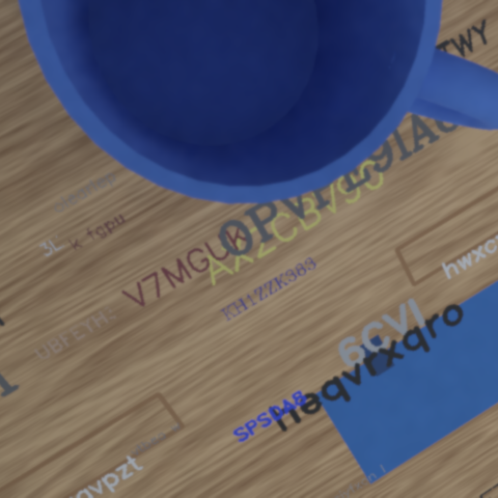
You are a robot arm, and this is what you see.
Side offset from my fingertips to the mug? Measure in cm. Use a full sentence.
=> Compared with the fingertips, the mug sits off to the side by 1.7 cm left.
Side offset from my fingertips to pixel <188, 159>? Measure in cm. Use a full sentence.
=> Compared with the fingertips, pixel <188, 159> sits off to the side by 2.7 cm left.
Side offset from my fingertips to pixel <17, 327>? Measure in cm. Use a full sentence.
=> Compared with the fingertips, pixel <17, 327> sits off to the side by 8.6 cm left.
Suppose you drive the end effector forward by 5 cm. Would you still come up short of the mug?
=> yes
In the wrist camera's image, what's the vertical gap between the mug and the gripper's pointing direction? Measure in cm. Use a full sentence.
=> The gripper's vertical error to the mug, expressed in its own frame, is 6.2 cm up.
